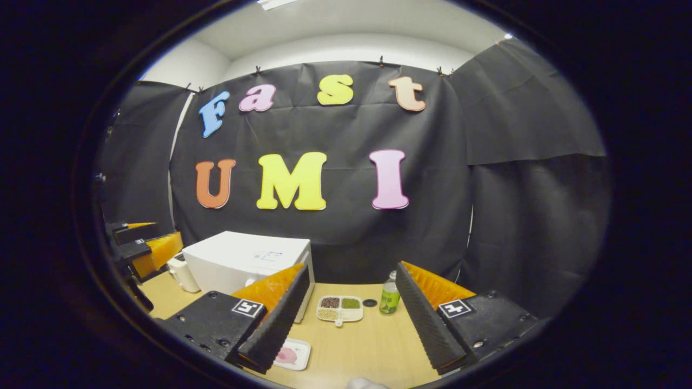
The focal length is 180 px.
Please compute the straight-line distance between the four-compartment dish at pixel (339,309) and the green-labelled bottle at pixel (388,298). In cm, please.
19.3

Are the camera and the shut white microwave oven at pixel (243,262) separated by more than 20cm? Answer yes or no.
yes

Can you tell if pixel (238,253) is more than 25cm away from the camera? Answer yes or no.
yes

